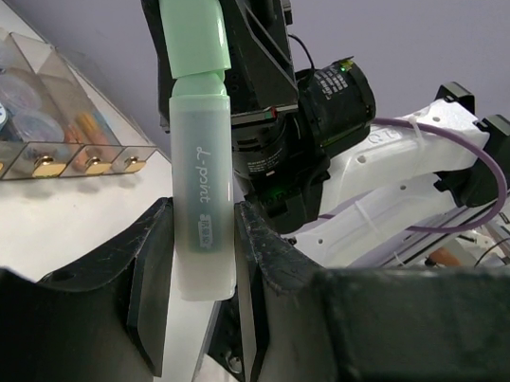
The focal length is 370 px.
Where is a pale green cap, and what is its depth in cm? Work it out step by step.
Location: (190, 6)
Opposite edges: (162, 24), (222, 14)
Apparent span = sqrt((222 - 162)**2 + (24 - 14)**2) = 61 px
Real span ~ 2.3 cm
Distance = focal length * real span / apparent span = 370 * 2.3 / 61 = 14.0 cm
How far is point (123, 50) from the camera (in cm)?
74.0
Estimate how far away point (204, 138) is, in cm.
13.8
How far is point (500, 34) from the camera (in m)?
0.600
